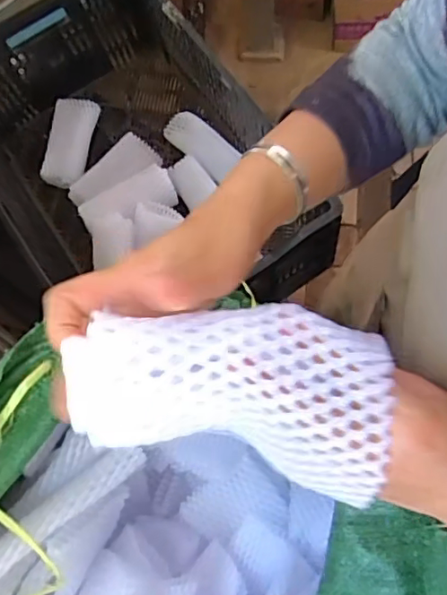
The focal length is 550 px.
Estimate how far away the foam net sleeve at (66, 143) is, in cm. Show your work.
Edge pixels: (80, 98), (58, 187)
True size ≈ 16.8 cm
Apparent size = √((80 - 58)² + (187 - 98)²) = 92 px
Distance from the camera = focal length × true size / apparent size = 550 × 16.8 / 92 = 100.4 cm
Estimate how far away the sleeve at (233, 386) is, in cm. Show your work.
Edge pixels: (61, 344), (392, 424)
True size ≈ 16.1 cm
Apparent size = √((392 - 61)² + (424 - 344)²) = 341 px
Distance from the camera = focal length × true size / apparent size = 550 × 16.1 / 341 = 26.0 cm
